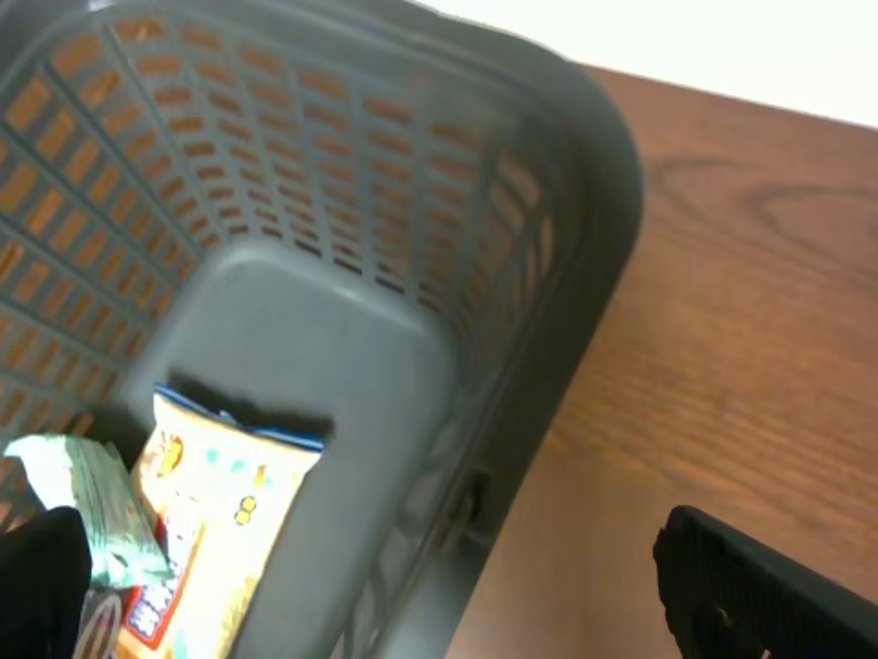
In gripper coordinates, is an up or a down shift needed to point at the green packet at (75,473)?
It's down.
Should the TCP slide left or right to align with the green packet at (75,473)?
From what I can see, left.
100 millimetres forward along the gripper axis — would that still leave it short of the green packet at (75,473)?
Yes.
